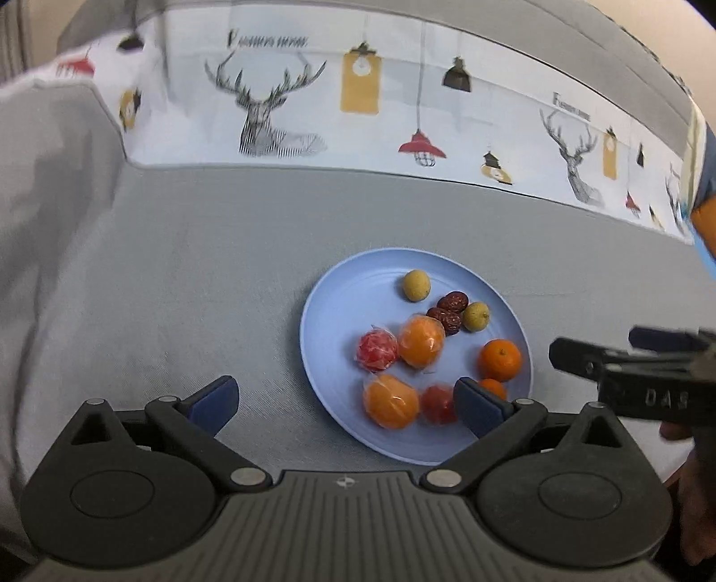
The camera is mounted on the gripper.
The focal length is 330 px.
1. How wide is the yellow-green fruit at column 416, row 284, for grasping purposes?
26mm
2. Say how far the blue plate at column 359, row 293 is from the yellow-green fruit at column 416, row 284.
52mm
